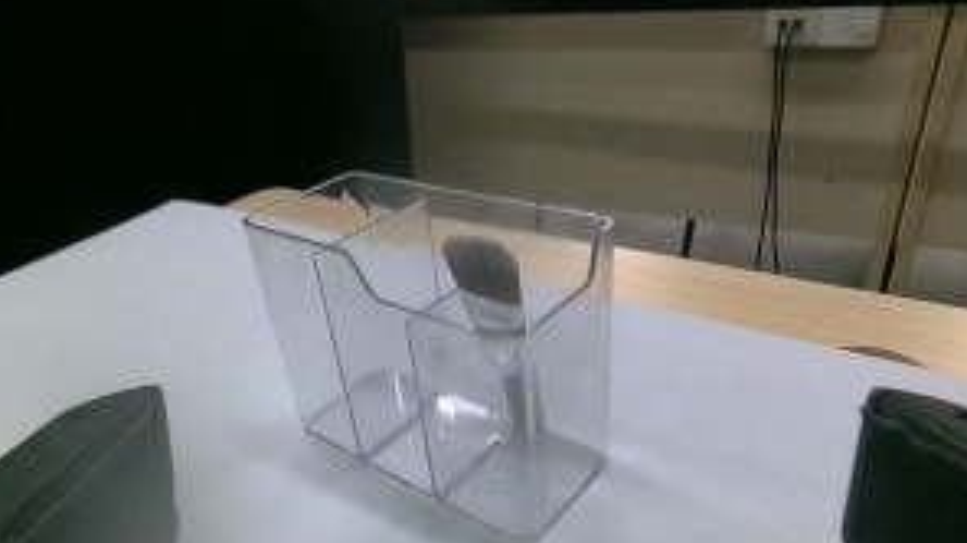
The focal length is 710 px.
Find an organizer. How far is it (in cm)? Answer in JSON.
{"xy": [452, 400], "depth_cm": 23.1}
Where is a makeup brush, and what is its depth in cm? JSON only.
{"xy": [481, 260], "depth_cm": 17.2}
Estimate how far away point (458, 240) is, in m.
0.179
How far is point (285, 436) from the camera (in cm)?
31.7
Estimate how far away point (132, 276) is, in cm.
49.0
